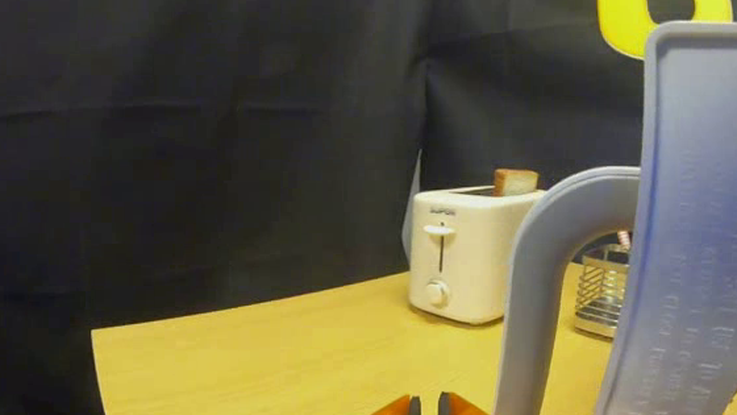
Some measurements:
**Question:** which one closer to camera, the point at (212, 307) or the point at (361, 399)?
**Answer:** That would be the point at (361, 399).

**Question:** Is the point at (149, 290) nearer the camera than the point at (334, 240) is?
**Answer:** Yes

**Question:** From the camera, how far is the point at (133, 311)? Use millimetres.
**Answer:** 697 mm or so.

